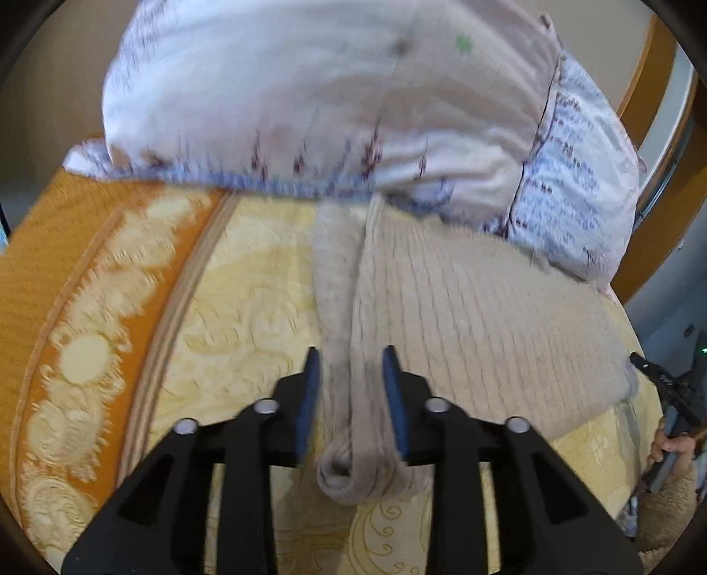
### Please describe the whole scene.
A beige ribbed cloth lies on a bed with a yellow and orange patterned cover, in front of white pillows with blue and dark markings. Two black gripper fingers with blue tips reach in from the bottom of the view. At the right edge, a hand holds another dark device.

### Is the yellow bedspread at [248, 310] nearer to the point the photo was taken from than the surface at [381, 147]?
yes

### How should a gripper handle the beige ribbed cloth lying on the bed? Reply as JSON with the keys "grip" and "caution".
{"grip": "Pinch a raised fold or edge of the cloth gently between the two fingers", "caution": "Lift slowly and avoid catching the bed cover underneath"}

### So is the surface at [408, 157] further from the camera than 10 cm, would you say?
yes

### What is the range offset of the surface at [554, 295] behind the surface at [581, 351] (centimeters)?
6.9

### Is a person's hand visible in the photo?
Yes, a hand can be seen at the right edge.

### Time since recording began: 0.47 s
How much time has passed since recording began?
0.47 s

